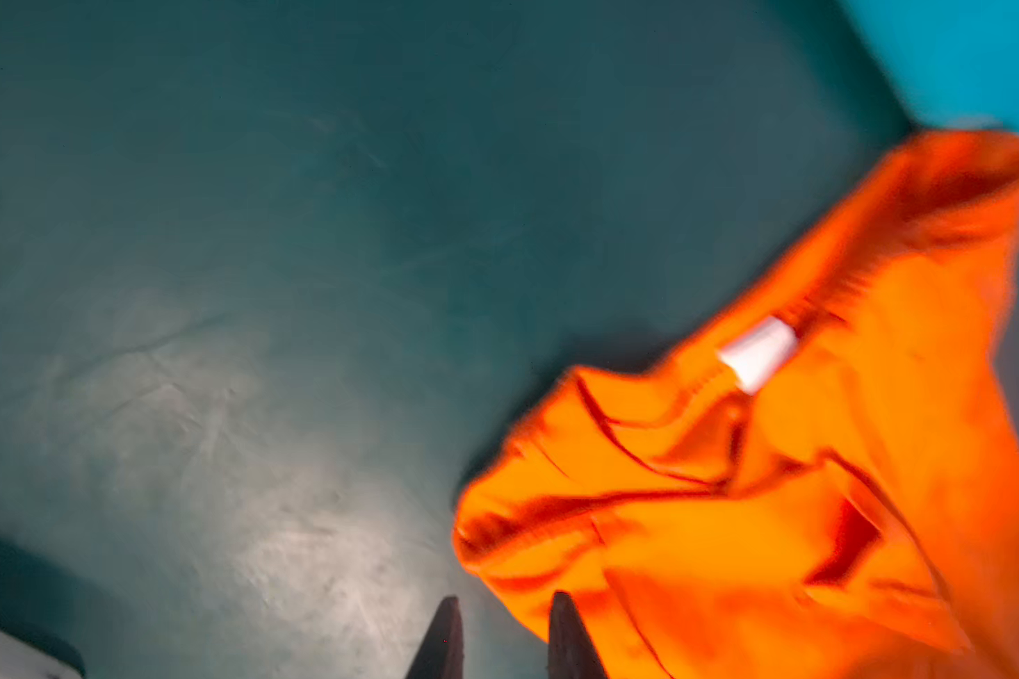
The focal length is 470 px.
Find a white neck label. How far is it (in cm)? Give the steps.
Position in the image: (757, 353)
Edges: (734, 373), (794, 332)
Size in the image = sqrt((794 - 734)**2 + (373 - 332)**2) = 73 px
Real size ~ 2.9 cm
Depth = focal length * real size / size in the image = 470 * 2.9 / 73 = 18.7 cm
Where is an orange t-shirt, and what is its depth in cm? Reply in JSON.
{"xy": [785, 538], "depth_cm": 19.7}
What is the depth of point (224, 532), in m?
0.16
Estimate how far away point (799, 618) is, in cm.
20.6
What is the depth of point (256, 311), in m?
0.14
